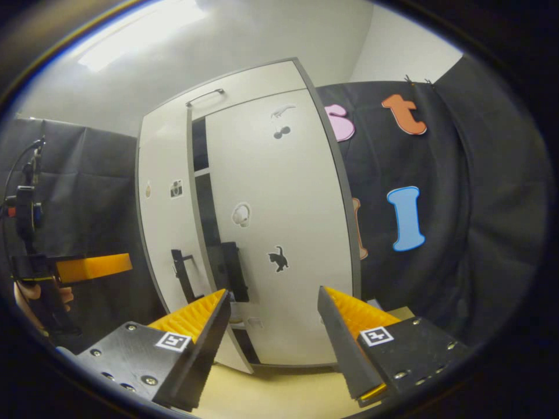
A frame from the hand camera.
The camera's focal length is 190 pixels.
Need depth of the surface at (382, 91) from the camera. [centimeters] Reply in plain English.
From where the picture was taken, the surface at (382, 91) is about 68.0 centimetres away.
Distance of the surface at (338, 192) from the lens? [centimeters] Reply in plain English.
As far as I can tell, the surface at (338, 192) is 32.8 centimetres from the camera.
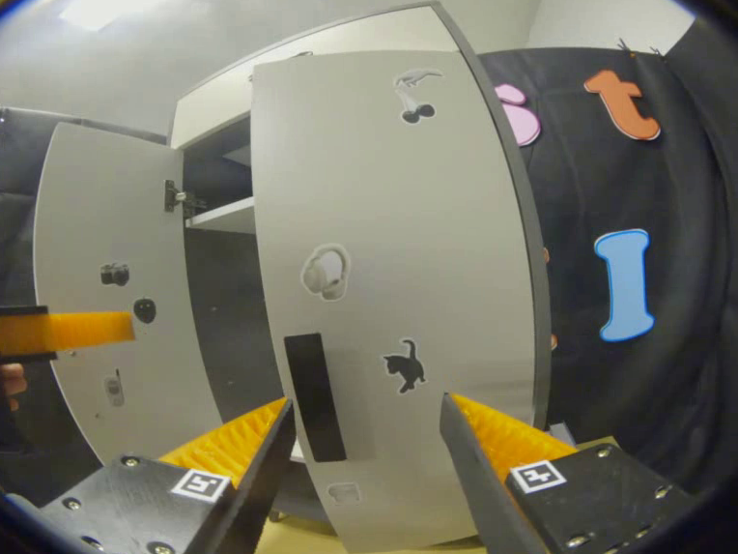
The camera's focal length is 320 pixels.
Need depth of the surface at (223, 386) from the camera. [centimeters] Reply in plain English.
From where the picture was taken, the surface at (223, 386) is about 49.3 centimetres away.
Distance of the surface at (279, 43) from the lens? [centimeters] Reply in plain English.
As far as I can tell, the surface at (279, 43) is 37.0 centimetres from the camera.
